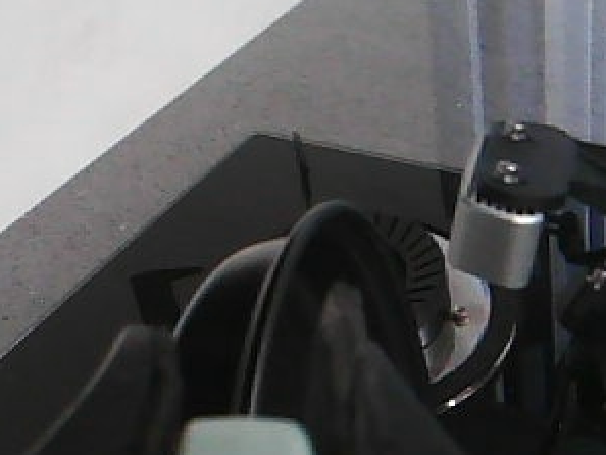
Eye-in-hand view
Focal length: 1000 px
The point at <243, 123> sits 0.772 m from the camera.
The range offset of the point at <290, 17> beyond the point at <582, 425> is 0.619 m.
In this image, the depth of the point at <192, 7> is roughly 0.804 m.
